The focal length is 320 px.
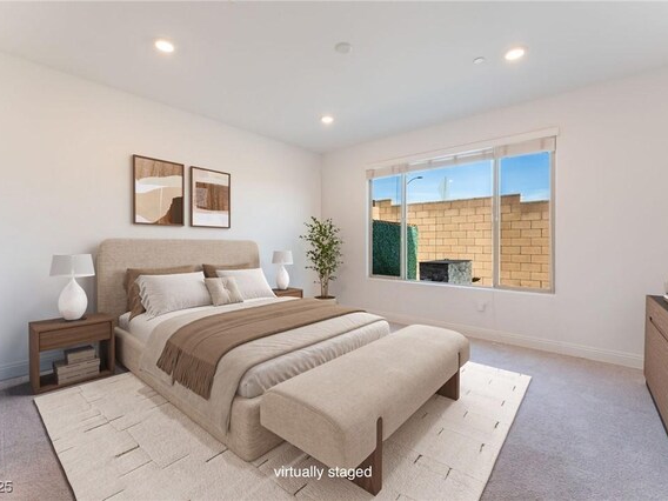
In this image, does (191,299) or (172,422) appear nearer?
(172,422)

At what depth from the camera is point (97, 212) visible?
308 centimetres

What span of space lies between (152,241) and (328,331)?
7.58ft

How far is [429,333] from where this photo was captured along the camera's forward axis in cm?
245

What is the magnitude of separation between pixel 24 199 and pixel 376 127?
3.91 m

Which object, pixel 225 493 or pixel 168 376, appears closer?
pixel 225 493

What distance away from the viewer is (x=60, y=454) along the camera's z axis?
5.44 feet

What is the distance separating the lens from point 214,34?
2.39 m

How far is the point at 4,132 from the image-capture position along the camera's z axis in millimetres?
2566

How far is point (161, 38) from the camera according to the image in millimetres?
2405

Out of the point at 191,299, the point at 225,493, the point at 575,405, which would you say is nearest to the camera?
the point at 225,493

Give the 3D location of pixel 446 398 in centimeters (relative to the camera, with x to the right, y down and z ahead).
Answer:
(84, 111, 242)

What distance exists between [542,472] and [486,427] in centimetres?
39

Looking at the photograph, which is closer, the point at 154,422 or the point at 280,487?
the point at 280,487

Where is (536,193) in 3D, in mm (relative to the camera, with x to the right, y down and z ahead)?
(2315, -653, 3721)

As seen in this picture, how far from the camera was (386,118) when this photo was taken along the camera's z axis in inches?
159

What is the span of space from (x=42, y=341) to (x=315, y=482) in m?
2.34

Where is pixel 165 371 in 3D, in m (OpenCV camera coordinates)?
(-1.19, 0.85, 2.19)

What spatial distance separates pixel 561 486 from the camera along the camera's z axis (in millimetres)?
1576

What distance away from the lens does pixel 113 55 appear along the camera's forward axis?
103 inches

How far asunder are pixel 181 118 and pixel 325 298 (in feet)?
10.1

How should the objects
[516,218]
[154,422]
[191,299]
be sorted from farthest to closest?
[516,218]
[191,299]
[154,422]

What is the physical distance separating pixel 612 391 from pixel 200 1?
417 centimetres
